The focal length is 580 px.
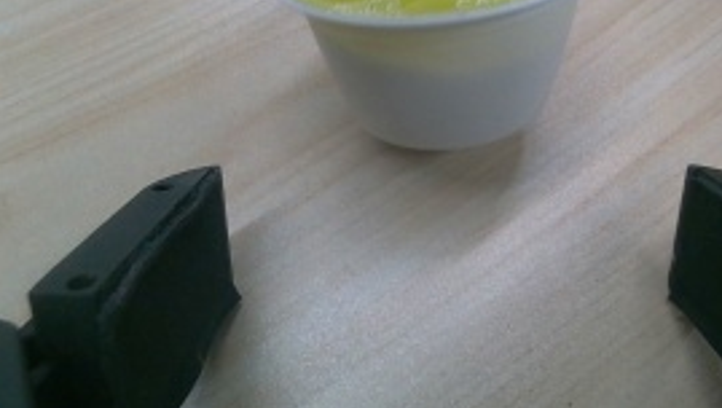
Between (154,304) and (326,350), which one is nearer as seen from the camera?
(154,304)

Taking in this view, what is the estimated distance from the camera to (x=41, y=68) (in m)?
0.128

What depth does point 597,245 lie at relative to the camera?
106 millimetres

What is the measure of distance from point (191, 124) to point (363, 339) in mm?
56

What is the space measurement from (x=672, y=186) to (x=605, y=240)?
0.019 meters

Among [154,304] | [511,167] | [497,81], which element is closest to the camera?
[154,304]

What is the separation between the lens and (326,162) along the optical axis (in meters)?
0.116

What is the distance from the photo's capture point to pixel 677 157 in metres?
0.112

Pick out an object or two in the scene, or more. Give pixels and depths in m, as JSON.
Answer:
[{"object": "white coffee capsule", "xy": [449, 30], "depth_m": 0.082}]

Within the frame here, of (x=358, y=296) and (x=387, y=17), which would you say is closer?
(x=387, y=17)

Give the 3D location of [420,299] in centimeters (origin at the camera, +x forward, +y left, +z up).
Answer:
(10.3, -1.1, -1.7)

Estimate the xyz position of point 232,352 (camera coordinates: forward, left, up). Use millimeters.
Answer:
(101, 21, -25)

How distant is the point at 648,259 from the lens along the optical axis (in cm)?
10.4

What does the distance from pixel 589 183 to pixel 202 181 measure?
72 millimetres

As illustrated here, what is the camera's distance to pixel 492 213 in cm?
10.9

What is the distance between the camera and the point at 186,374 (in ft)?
0.256

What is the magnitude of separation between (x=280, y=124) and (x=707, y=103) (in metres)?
0.090

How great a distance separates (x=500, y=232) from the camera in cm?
10.8
